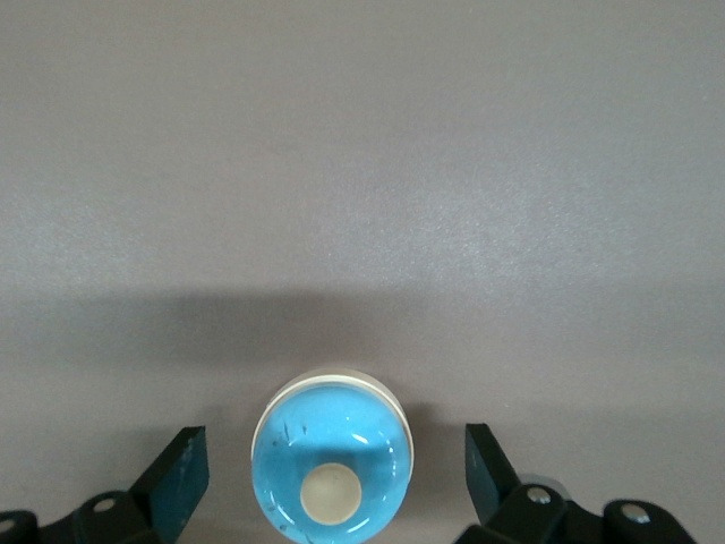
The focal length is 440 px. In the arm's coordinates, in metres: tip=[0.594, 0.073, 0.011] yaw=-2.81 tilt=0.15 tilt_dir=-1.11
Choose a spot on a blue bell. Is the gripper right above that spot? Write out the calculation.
Blue bell: pixel (331, 477)
Spot straight below the gripper: (336, 433)
Offset right in the image ≈ 0.001 m
Offset up in the image ≈ -0.008 m
Image right, in the arm's axes = (cos(yaw), sin(yaw)) = (cos(-2.81), sin(-2.81)) = (-0.946, -0.326)
Image up, in the arm's axes = (-sin(yaw), cos(yaw)) = (0.326, -0.946)
Move = offset right * image right + offset up * image up = 0.001 * (-0.946, -0.326) + (-0.008) * (0.326, -0.946) = (-0.004, 0.007) m
Target = tip + move = (0.594, 0.073) + (-0.004, 0.007) = (0.590, 0.080) m
Distance to move = sqrt((-0.004)^2 + 0.007^2) = 0.008 m
Lined up (within 0.02 m)? 0.008 < 0.02, so yes
